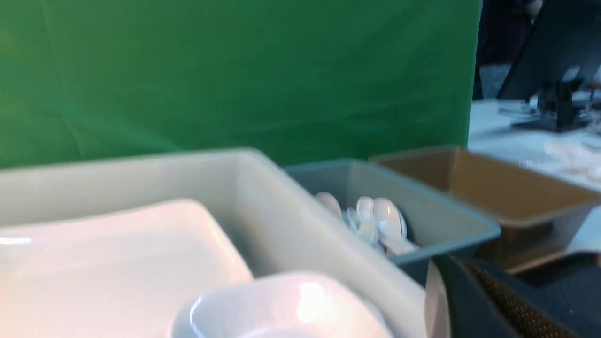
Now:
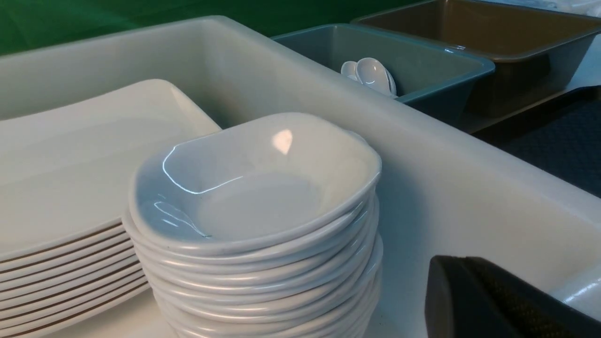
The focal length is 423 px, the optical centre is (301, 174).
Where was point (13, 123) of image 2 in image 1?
[54, 230]
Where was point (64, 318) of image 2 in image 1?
out of view
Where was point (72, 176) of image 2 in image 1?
[99, 292]
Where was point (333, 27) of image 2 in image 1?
[352, 164]
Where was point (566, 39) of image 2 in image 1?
[566, 210]
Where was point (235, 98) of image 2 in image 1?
[258, 227]
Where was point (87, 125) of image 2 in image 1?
[120, 239]
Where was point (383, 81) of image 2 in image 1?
[395, 224]
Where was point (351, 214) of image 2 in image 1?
out of view
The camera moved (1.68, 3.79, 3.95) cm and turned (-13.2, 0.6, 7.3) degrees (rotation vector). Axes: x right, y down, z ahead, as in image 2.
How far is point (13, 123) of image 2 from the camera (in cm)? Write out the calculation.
In image 1: (54, 230)
Lens distortion: small
Without the rotation = (54, 230) rotated by (13.2, -0.6, -7.3) degrees = (54, 163)
Shift in x = 54 − 13 = 41 px
Pixels from centre = 54 − 301 = -247 px
Depth = (focal length × move right − pixels from centre × move ahead) ÷ shift = (423 × 1.68 − (-247) × 3.95) ÷ 41 = (710.64 − (-975.65)) ÷ 41 = 1686.29 ÷ 41 = 41.1 cm
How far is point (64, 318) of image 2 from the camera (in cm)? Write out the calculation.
In image 1: out of view, so can't triangulate
Depth ≈ 28.7 cm
